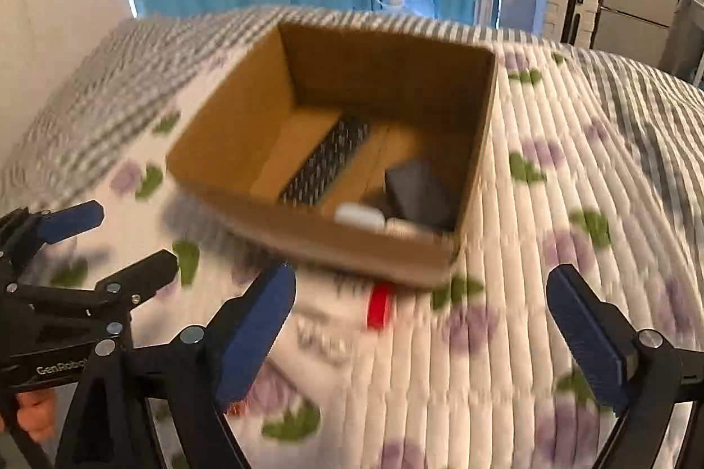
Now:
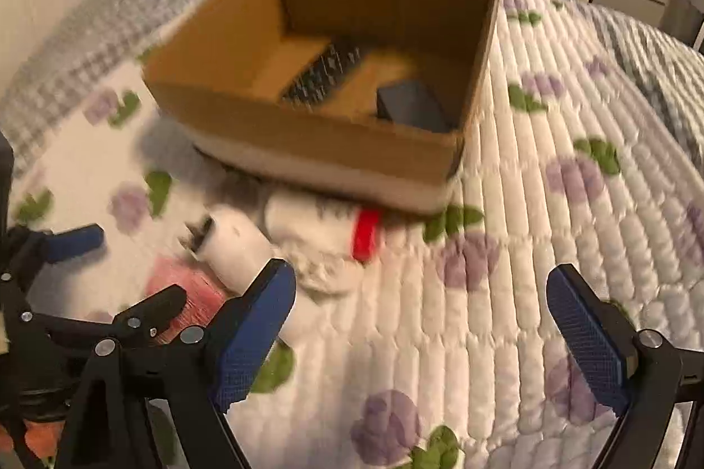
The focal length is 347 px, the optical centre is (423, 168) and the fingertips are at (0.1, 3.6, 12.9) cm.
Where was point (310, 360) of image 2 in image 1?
[333, 414]
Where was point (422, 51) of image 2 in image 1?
[426, 126]
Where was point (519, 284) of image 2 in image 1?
[514, 350]
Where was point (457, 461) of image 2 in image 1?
out of view
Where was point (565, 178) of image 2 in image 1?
[560, 251]
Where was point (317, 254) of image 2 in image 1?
[337, 330]
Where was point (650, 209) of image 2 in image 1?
[634, 283]
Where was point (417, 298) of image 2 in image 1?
[425, 362]
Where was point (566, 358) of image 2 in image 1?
[553, 413]
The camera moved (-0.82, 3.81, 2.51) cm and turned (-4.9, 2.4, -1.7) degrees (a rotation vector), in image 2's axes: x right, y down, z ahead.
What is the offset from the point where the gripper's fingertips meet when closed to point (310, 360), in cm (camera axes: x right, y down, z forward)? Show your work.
Match in image 1: (333, 414)
Lens distortion: too large to triangulate
Depth: about 17.7 cm
Right of the camera: about -6.8 cm
Down from the camera: about 11.5 cm
From the fingertips = (right, down, depth) - fingertips = (-6.8, 11.5, 17.7) - (0.1, 3.6, 12.9) = (-6.9, 7.9, 4.8) cm
Between the fingers? no
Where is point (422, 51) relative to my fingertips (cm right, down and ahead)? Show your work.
Match in image 1: (426, 126)
Lens distortion: too large to triangulate
Depth: about 33.3 cm
Right of the camera: about -0.1 cm
Down from the camera: about -11.7 cm
From the fingertips = (right, down, depth) - fingertips = (-0.1, -11.7, 33.3) - (0.1, 3.6, 12.9) = (-0.2, -15.3, 20.4) cm
Between the fingers? no
